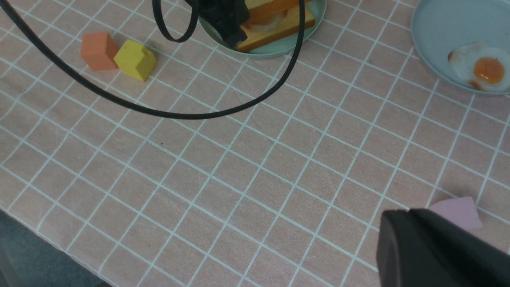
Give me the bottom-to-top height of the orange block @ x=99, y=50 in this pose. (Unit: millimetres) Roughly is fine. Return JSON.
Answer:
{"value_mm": 37}
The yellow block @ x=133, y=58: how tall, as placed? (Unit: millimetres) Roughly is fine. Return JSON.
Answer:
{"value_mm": 36}
